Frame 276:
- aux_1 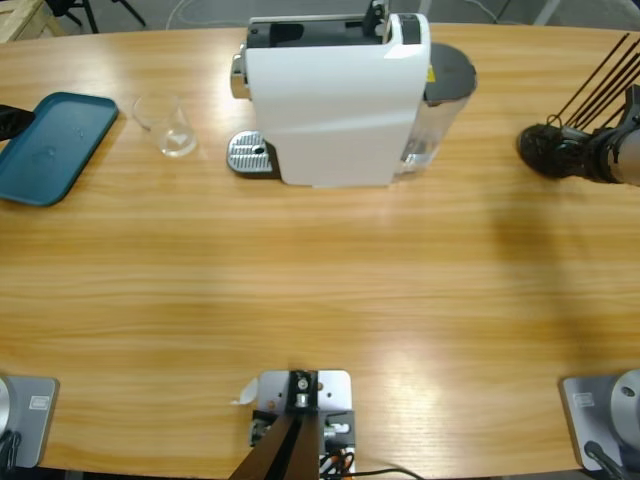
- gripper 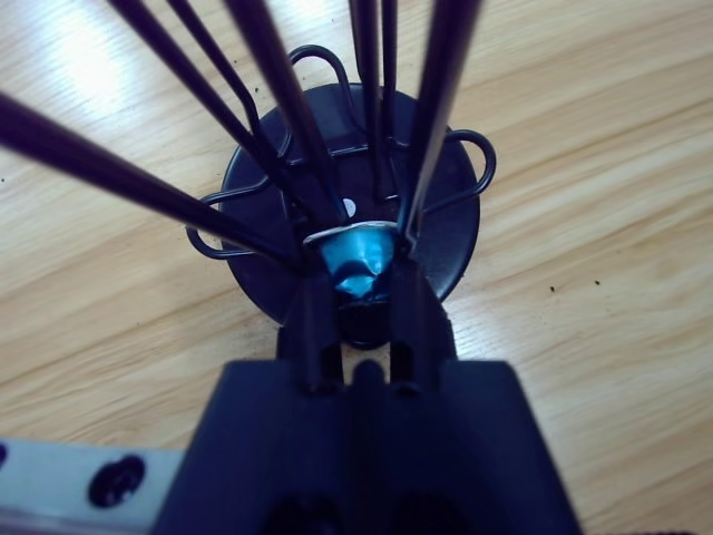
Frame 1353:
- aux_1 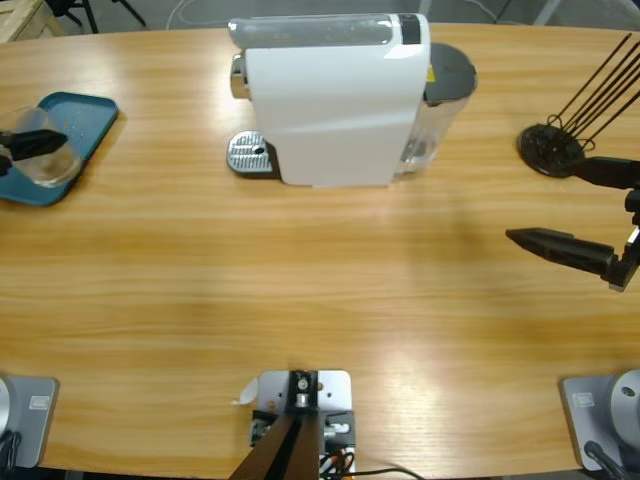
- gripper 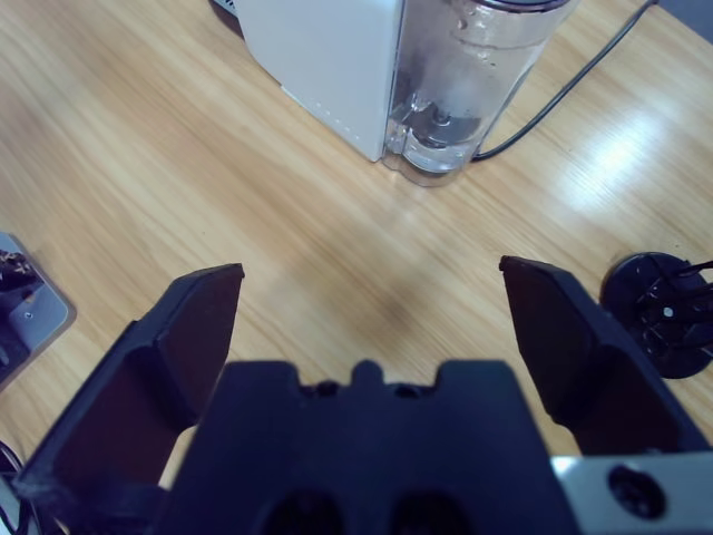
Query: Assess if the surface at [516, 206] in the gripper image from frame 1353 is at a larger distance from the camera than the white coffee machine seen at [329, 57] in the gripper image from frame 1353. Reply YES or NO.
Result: YES
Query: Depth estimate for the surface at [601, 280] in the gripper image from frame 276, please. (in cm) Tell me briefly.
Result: Maybe 14.2 centimetres.
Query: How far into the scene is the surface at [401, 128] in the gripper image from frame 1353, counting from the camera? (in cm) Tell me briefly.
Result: Maybe 26.0 centimetres.
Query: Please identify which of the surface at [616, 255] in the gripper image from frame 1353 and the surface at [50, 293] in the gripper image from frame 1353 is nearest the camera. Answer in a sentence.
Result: It looks like the surface at [50, 293] in the gripper image from frame 1353 is nearer.
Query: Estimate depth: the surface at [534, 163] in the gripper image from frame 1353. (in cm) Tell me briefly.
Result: Looks like 32.2 centimetres.
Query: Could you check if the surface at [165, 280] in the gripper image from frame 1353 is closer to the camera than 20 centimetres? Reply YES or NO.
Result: NO
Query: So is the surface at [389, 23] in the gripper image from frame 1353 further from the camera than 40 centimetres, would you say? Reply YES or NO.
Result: NO
